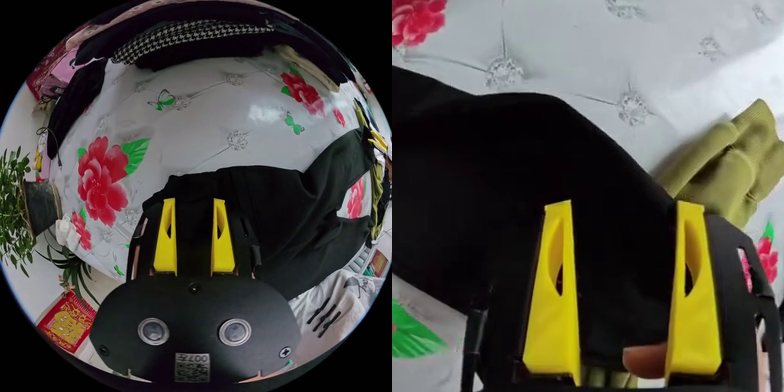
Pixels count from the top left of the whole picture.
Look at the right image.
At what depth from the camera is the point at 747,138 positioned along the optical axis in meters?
0.204

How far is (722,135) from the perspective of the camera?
0.641ft

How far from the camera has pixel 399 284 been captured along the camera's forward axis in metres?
0.157

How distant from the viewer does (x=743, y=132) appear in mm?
204

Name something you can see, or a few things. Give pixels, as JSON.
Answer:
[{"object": "olive green garment", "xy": [727, 162]}]

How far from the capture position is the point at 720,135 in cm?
19.5
